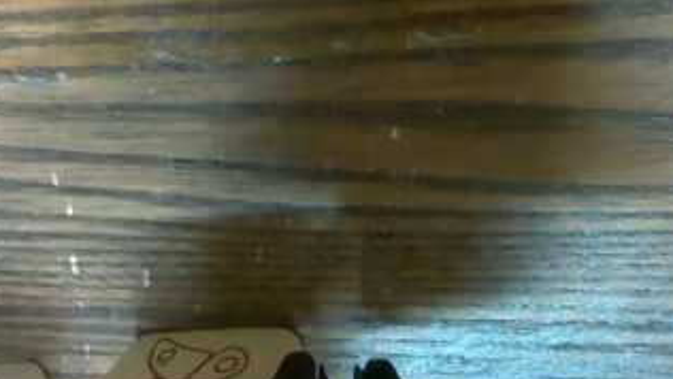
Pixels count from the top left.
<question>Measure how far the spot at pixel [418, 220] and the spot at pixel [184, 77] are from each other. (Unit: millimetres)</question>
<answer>~40 mm</answer>
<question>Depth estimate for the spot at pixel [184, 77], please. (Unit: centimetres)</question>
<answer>~10.1 cm</answer>
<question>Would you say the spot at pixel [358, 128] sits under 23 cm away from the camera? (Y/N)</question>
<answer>Y</answer>
